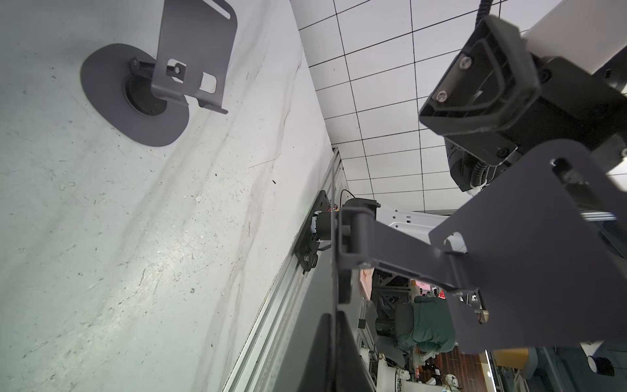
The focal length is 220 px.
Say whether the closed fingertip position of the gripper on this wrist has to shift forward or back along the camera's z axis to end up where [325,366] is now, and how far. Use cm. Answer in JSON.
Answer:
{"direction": "back", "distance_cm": 3.3}

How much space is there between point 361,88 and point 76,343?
2.109ft

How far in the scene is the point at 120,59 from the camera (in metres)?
0.197

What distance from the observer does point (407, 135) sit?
0.635m

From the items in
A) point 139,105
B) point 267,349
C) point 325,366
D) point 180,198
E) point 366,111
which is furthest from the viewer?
point 366,111

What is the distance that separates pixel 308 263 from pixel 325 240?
0.229 ft

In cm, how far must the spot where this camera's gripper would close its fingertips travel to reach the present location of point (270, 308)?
30.7

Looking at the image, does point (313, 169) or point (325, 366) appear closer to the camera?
point (325, 366)

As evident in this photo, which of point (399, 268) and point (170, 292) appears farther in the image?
point (170, 292)

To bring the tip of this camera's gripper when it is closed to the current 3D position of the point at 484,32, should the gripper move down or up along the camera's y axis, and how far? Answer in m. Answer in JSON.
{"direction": "up", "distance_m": 0.141}

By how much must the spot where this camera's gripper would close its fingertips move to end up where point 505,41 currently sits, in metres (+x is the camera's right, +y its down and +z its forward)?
(0.091, -0.124, 0.016)

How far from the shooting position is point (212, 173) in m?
0.278

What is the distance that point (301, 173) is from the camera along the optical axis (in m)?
0.499

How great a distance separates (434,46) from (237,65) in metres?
0.446

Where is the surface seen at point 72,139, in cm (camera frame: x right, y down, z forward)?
(-19.0, -4.0, 16.6)

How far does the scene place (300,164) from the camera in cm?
49.3

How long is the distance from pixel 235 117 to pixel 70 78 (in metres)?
0.169

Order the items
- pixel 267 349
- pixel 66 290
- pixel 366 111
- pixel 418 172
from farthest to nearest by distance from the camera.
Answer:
pixel 418 172 > pixel 366 111 > pixel 267 349 > pixel 66 290

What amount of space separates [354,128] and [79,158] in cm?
59.5

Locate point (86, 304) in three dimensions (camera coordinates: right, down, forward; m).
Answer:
(-0.180, 0.076, 0.166)

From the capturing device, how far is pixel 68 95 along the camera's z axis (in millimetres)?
166

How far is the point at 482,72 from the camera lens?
0.433 feet

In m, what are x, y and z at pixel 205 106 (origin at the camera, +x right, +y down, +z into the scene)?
(-0.106, -0.076, 0.194)

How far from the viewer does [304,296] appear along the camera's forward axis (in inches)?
18.09

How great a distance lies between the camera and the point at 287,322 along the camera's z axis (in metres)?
0.399

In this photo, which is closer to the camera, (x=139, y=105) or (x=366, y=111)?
(x=139, y=105)

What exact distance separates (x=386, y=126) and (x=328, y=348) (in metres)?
0.640
